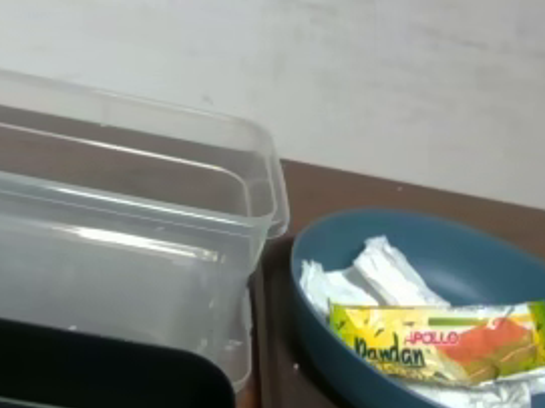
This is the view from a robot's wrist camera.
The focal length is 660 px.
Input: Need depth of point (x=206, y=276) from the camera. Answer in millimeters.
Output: The depth is 302 mm.
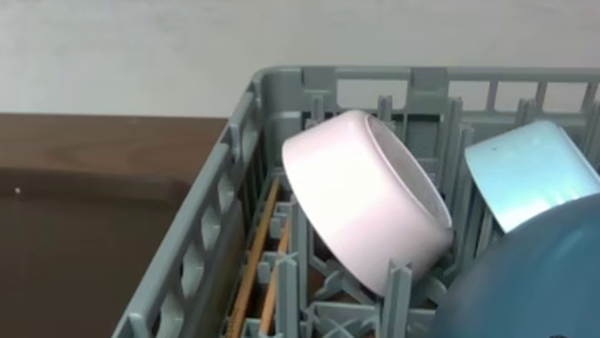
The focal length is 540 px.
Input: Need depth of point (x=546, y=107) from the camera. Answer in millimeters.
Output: The depth is 508 mm.
